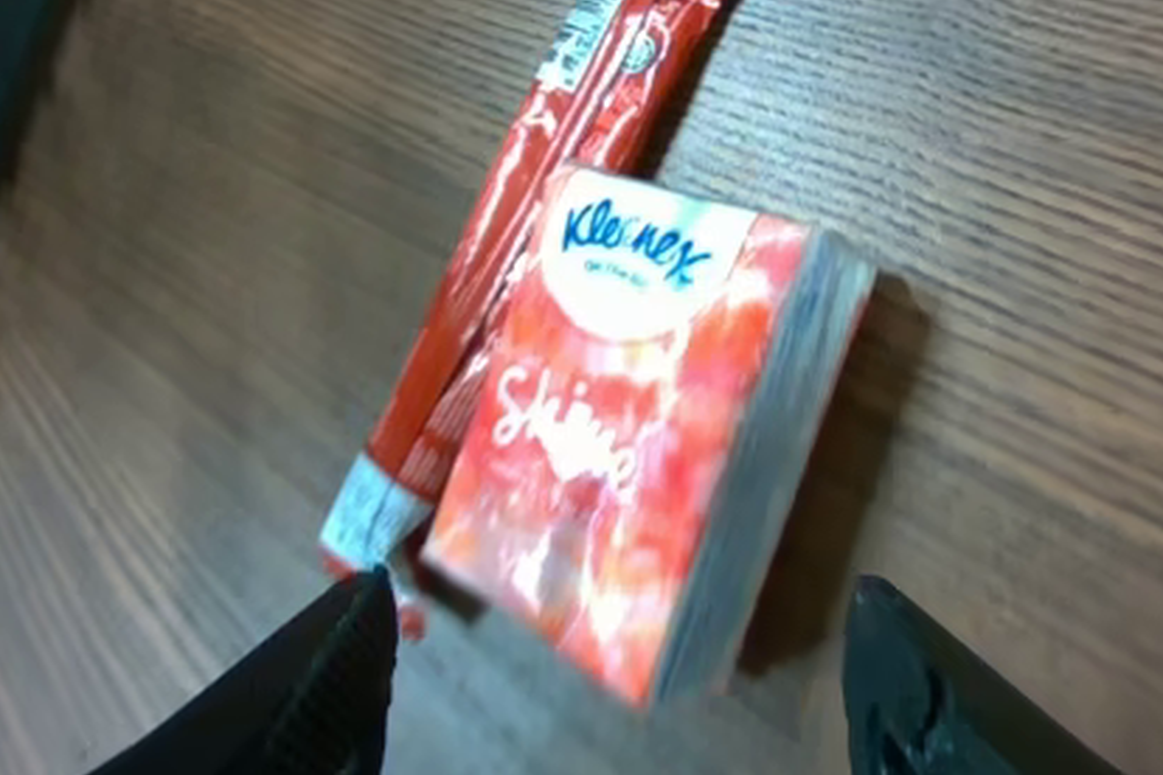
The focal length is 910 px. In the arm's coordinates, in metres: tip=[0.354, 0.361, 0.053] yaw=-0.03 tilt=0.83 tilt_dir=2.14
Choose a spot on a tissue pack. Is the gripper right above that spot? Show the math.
Tissue pack: at (641, 442)
Where the gripper would land: (820, 575)
Gap right in the image ≈ -0.016 m
Gap up in the image ≈ 0.021 m
Image right, in the arm's axes = (cos(yaw), sin(yaw)) = (cos(-0.03), sin(-0.03)) = (1.000, -0.030)
Image up, in the arm's axes = (-sin(yaw), cos(yaw)) = (0.030, 1.000)
Move = gap right × image right + gap up × image up = -0.016 × (1.000, -0.030) + 0.021 × (0.030, 1.000) = (-0.015, 0.021) m
Goal = tip + move = (0.354, 0.361) + (-0.015, 0.021) = (0.339, 0.382) m
Length of the move = √((-0.015)² + 0.021²) = 0.026 m
Lined up (within 0.02 m)? 0.026 ≥ 0.02, so no
